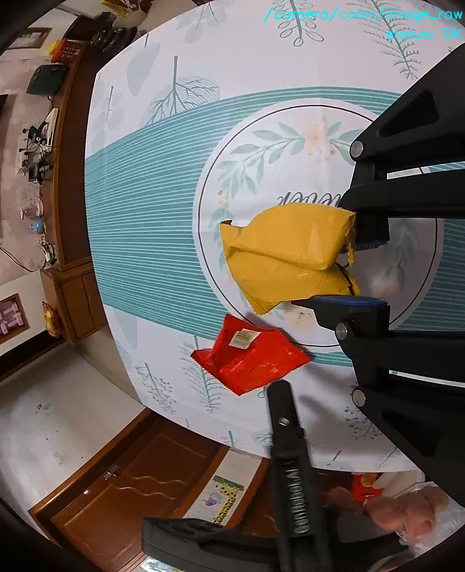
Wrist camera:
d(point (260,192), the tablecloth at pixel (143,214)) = 13.0 cm
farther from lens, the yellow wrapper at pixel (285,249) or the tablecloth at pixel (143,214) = the tablecloth
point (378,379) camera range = 6.2 cm
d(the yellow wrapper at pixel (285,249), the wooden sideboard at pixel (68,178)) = 156.1 cm
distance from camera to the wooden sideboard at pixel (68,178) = 96.7 cm
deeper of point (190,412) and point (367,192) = point (190,412)
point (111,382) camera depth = 199.0 cm
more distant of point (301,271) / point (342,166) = point (342,166)
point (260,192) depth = 15.5 cm
